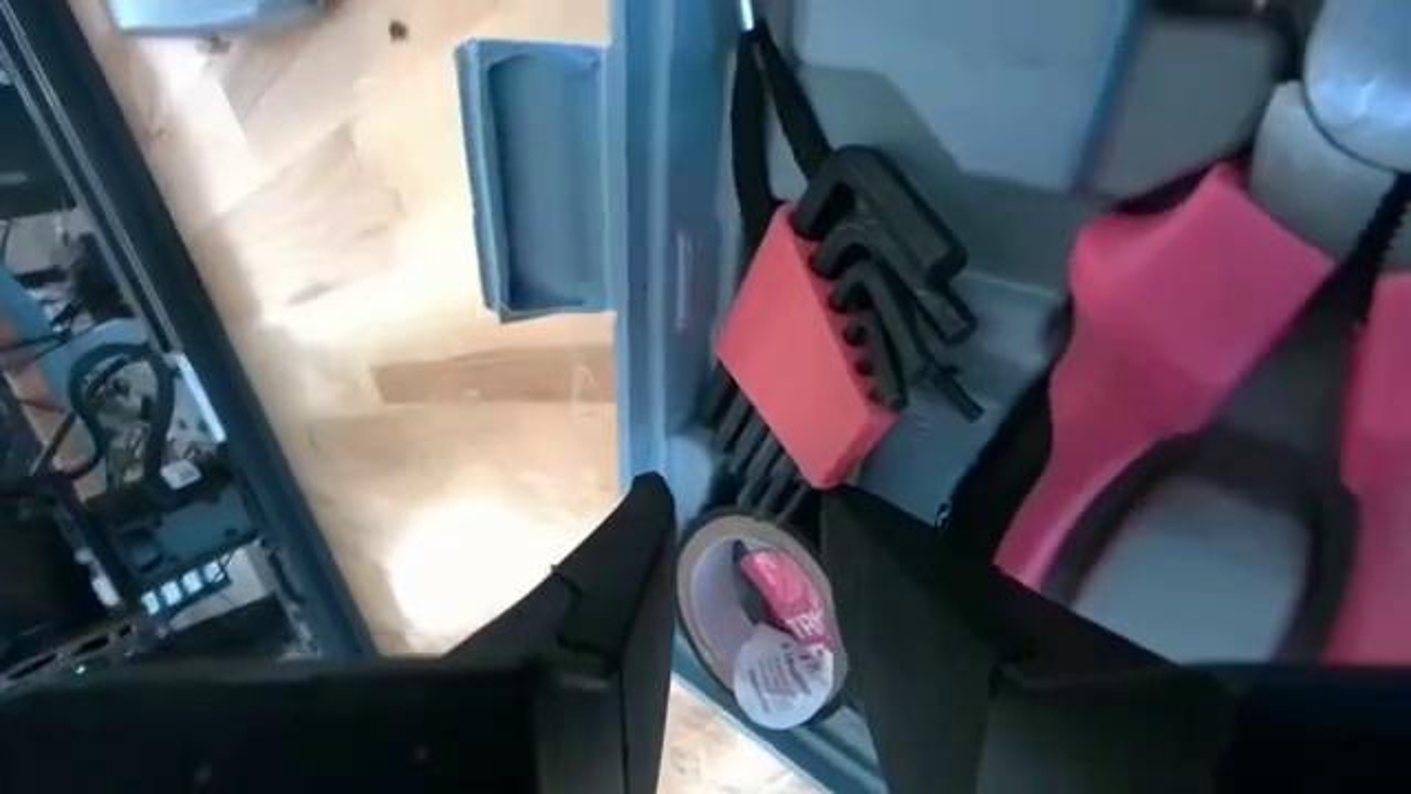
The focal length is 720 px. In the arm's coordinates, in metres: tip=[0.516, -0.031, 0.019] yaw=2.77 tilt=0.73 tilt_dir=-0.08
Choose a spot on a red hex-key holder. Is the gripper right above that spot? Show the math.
Red hex-key holder: at (827, 331)
Spot straight below the gripper: (806, 489)
Offset right in the picture ≈ 0.002 m
Offset up in the picture ≈ 0.029 m
Picture right, in the arm's axes = (cos(yaw), sin(yaw)) = (cos(2.77), sin(2.77)) = (-0.932, 0.363)
Picture up, in the arm's axes = (-sin(yaw), cos(yaw)) = (-0.363, -0.932)
Move = offset right * picture right + offset up * picture up = 0.002 * (-0.932, 0.363) + 0.029 * (-0.363, -0.932) = (-0.012, -0.026) m
Target = tip + move = (0.516, -0.031) + (-0.012, -0.026) = (0.504, -0.057) m
Length of the move = sqrt((-0.012)^2 + (-0.026)^2) = 0.029 m
Lined up (within 0.02 m)? 0.029 >= 0.02, so no
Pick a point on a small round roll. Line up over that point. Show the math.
Small round roll: at (750, 614)
Spot straight below the gripper: (806, 489)
Offset right in the picture ≈ -0.007 m
Offset up in the picture ≈ -0.032 m
Picture right, in the arm's axes = (cos(yaw), sin(yaw)) = (cos(2.77), sin(2.77)) = (-0.932, 0.363)
Picture up, in the arm's axes = (-sin(yaw), cos(yaw)) = (-0.363, -0.932)
Move = offset right * picture right + offset up * picture up = -0.007 * (-0.932, 0.363) + (-0.032) * (-0.363, -0.932) = (0.018, 0.027) m
Target = tip + move = (0.516, -0.031) + (0.018, 0.027) = (0.534, -0.004) m
Length of the move = sqrt(0.018^2 + 0.027^2) = 0.032 m
Lined up already (within 0.02 m)? 0.032 >= 0.02, so no
